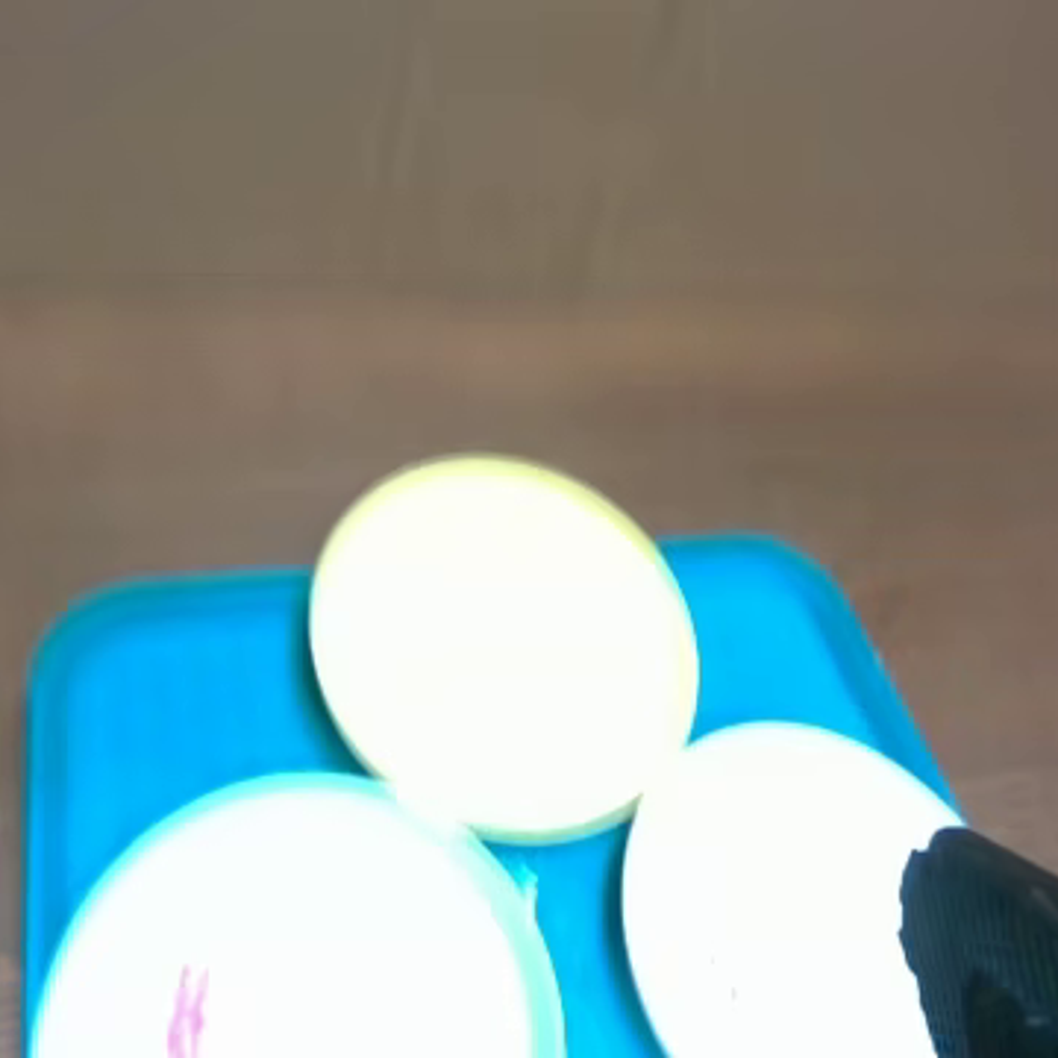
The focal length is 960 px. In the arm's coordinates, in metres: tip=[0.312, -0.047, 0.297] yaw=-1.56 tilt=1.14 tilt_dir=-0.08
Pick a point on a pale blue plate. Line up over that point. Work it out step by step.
Pale blue plate: pixel (298, 927)
Where the gripper would land: below the image
Offset right in the image ≈ 0.006 m
Offset up in the image ≈ 0.080 m
Image right, in the arm's axes = (cos(yaw), sin(yaw)) = (cos(-1.56), sin(-1.56)) = (0.011, -1.000)
Image up, in the arm's axes = (-sin(yaw), cos(yaw)) = (1.000, 0.011)
Move = offset right × image right + offset up × image up = 0.006 × (0.011, -1.000) + 0.080 × (1.000, 0.011) = (0.080, -0.005) m
New position = tip + move = (0.312, -0.047) + (0.080, -0.005) = (0.392, -0.052) m
Distance to move = √(0.080² + (-0.005)²) = 0.080 m
Lined up to begin with (within 0.02 m)? 0.080 ≥ 0.02, so no
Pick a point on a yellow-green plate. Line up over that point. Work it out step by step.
Yellow-green plate: pixel (504, 639)
Where the gripper would land: below the image
Offset right in the image ≈ 0.091 m
Offset up in the image ≈ 0.220 m
Image right, in the arm's axes = (cos(yaw), sin(yaw)) = (cos(-1.56), sin(-1.56)) = (0.011, -1.000)
Image up, in the arm's axes = (-sin(yaw), cos(yaw)) = (1.000, 0.011)
Move = offset right × image right + offset up × image up = 0.091 × (0.011, -1.000) + 0.220 × (1.000, 0.011) = (0.221, -0.089) m
New position = tip + move = (0.312, -0.047) + (0.221, -0.089) = (0.533, -0.136) m
Distance to move = √(0.221² + (-0.089)²) = 0.238 m
Lined up to begin with (within 0.02 m)? 0.238 ≥ 0.02, so no
